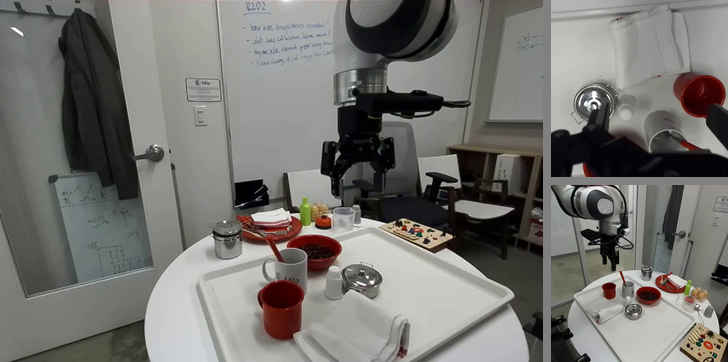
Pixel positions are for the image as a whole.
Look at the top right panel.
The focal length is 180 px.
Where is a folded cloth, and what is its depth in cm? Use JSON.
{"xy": [647, 49], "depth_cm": 39.6}
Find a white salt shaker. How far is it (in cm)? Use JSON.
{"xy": [626, 108], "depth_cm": 39.6}
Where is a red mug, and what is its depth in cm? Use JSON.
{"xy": [699, 96], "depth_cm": 44.5}
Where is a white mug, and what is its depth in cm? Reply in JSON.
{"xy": [659, 124], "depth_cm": 40.2}
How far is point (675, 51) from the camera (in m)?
0.401
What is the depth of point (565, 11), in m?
0.408
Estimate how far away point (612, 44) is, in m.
0.424
